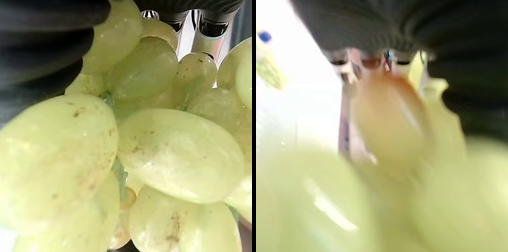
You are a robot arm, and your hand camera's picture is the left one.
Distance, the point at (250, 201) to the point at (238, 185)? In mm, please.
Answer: That's roughly 6mm.
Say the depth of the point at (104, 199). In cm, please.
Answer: Maybe 6.5cm.
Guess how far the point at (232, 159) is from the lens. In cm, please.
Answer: Roughly 5.9cm from the viewpoint.
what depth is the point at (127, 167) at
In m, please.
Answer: The point at (127, 167) sits about 0.069m away.
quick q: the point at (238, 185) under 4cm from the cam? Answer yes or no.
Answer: No.
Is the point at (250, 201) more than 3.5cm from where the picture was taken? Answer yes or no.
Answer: Yes.
